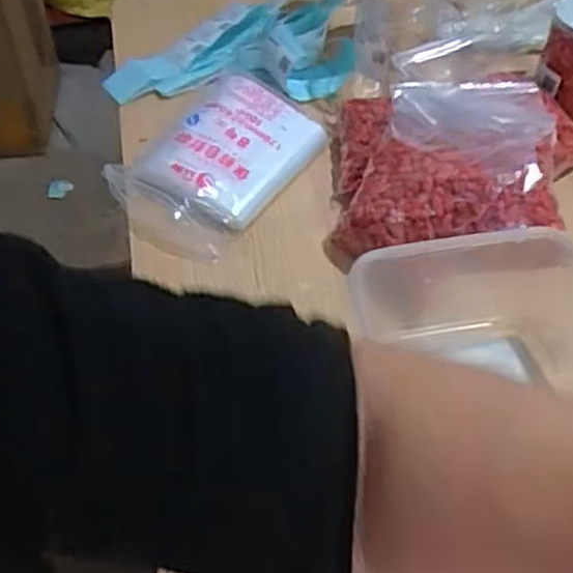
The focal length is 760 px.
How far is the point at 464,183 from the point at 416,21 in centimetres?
31.1

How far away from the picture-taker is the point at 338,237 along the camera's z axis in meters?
0.81

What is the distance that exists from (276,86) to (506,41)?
296 mm

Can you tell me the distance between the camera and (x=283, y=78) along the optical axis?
997 mm

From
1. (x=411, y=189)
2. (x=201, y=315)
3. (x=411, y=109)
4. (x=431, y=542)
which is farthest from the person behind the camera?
(x=411, y=109)

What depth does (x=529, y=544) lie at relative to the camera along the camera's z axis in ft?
0.68

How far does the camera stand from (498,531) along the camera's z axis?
0.21m

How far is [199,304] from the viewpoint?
27.5 cm

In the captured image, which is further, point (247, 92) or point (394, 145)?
point (247, 92)

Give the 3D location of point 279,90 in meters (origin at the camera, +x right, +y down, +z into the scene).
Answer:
(-0.010, -0.261, 1.009)

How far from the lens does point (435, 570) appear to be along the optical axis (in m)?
0.25

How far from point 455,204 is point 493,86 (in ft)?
0.71

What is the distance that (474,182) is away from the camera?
0.74m

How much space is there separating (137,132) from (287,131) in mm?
215

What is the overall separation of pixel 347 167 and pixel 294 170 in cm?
6.1

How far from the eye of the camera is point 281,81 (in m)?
1.01

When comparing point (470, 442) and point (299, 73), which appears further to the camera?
point (299, 73)

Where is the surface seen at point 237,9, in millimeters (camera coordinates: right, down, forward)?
(-67, -383, 1043)

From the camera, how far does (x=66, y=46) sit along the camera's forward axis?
2.65 meters

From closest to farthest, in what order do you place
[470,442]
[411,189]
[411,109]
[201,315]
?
[470,442]
[201,315]
[411,189]
[411,109]

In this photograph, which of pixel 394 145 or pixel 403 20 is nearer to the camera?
pixel 394 145

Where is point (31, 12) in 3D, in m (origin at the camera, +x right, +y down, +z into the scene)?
(-0.760, -0.815, 2.231)

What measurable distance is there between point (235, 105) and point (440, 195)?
316 mm
